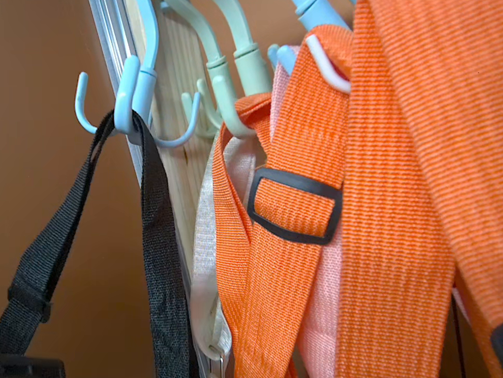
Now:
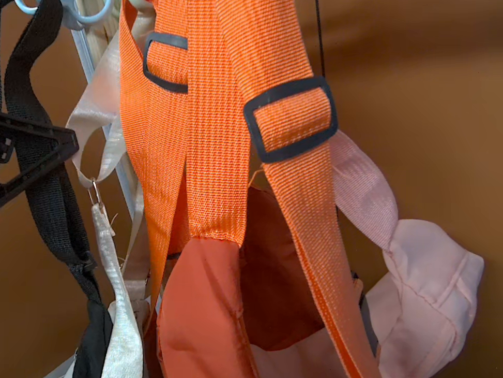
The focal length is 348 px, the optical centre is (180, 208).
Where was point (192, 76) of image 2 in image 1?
[353, 248]
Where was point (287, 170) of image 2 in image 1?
out of view
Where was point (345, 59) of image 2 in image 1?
hidden
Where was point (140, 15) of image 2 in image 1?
[239, 143]
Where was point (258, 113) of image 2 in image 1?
out of view
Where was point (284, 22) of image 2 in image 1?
out of view
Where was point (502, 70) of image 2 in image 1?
out of view
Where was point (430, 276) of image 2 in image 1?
out of view
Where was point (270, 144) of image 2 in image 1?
out of view
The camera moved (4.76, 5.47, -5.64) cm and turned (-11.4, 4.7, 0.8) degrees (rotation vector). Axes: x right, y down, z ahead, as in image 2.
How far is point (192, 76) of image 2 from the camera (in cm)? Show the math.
Match in image 1: (353, 248)
Lens distortion: small, but non-square pixels can throw off triangulation
Estimated depth ≈ 19.3 cm
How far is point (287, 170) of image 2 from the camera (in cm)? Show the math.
Match in image 1: out of view, so can't triangulate
Estimated depth ≈ 16.6 cm
